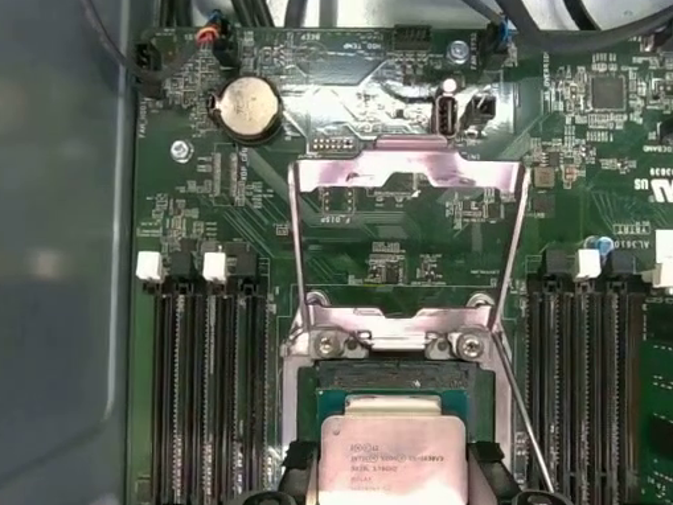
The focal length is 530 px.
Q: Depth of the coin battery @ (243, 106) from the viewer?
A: approx. 17.6 centimetres
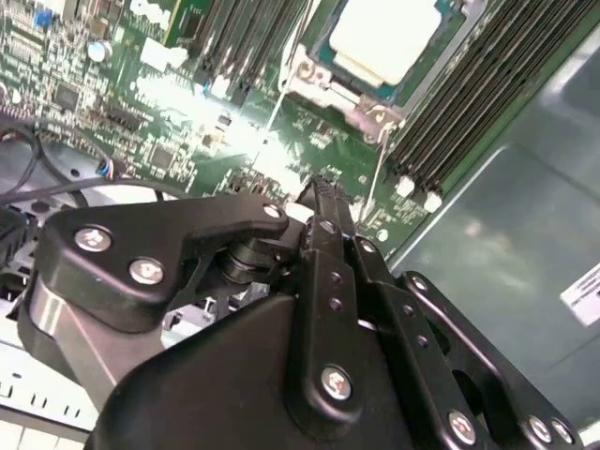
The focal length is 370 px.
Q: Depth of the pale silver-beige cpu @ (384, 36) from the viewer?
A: approx. 17.8 centimetres
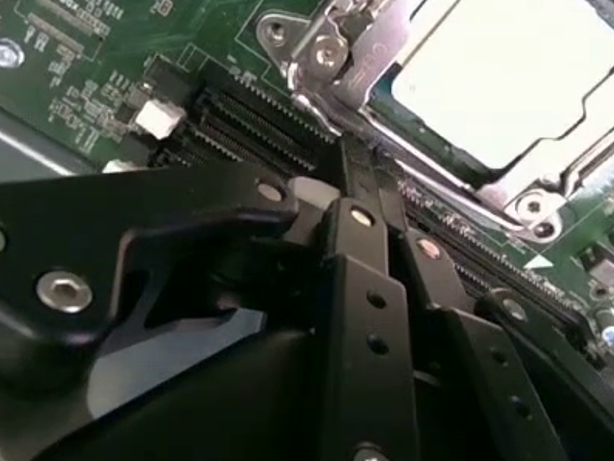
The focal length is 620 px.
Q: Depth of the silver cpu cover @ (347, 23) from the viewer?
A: approx. 14.0 centimetres
